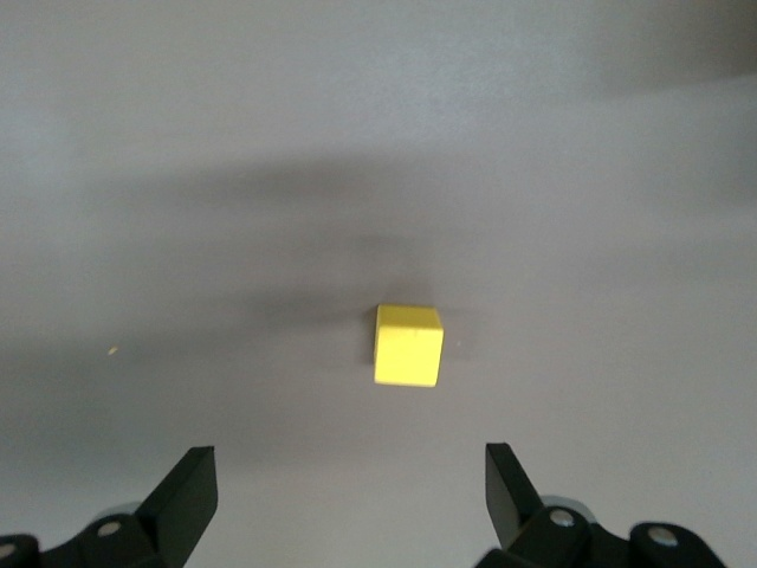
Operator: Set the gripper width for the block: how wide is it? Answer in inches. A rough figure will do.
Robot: Around 2 in.
